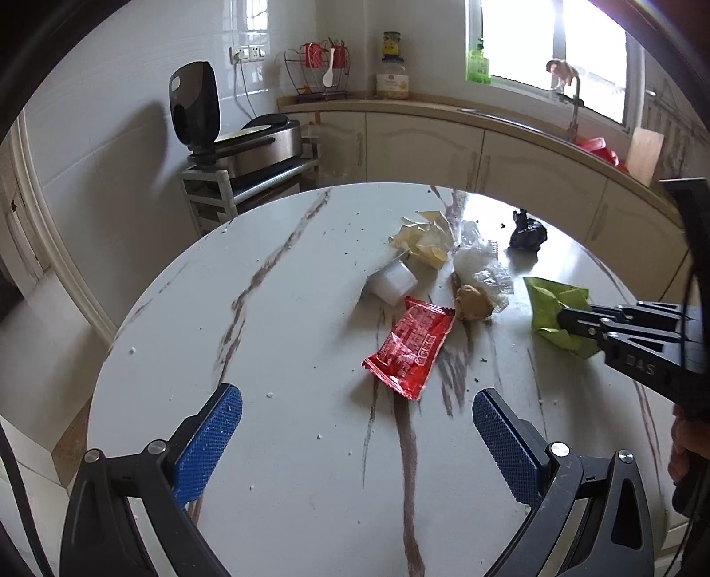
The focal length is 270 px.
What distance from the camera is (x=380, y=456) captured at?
0.149 metres

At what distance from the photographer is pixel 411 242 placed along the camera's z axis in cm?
25.7

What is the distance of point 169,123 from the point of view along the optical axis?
2.077ft

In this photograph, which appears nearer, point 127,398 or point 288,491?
point 288,491

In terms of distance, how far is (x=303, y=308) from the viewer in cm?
23.4

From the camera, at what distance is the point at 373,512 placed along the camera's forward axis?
12.5 cm

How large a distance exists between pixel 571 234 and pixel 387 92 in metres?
1.054

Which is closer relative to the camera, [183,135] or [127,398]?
[127,398]

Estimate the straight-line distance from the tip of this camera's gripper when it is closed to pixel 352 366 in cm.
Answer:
6.3

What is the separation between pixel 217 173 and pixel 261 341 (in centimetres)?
72.2

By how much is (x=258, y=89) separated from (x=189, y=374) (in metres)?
1.211

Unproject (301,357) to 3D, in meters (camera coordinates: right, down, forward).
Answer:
(-0.039, 0.036, 0.200)

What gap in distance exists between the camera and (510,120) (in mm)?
949

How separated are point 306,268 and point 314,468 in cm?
18.7

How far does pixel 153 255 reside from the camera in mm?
826

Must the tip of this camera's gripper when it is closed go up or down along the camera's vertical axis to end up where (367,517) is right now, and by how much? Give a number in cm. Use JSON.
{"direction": "down", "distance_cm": 8.0}

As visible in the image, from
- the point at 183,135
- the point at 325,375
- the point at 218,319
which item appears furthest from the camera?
the point at 183,135

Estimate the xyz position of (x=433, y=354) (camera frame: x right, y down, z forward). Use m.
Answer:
(0.056, 0.032, 0.191)

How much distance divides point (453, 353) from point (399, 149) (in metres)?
0.932

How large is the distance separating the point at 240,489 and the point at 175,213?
1031mm

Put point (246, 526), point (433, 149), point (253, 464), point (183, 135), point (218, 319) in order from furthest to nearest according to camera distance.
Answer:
point (433, 149) > point (183, 135) > point (218, 319) > point (253, 464) > point (246, 526)

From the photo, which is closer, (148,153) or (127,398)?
(127,398)

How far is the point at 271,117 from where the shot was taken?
0.801 meters

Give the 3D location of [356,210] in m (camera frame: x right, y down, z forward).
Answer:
(0.003, -0.132, 0.358)

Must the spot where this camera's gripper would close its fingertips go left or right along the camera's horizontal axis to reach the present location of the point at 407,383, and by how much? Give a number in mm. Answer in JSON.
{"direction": "right", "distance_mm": 35}

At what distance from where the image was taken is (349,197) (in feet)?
1.275

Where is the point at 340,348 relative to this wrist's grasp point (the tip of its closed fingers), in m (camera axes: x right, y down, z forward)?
(-0.010, -0.006, 0.075)
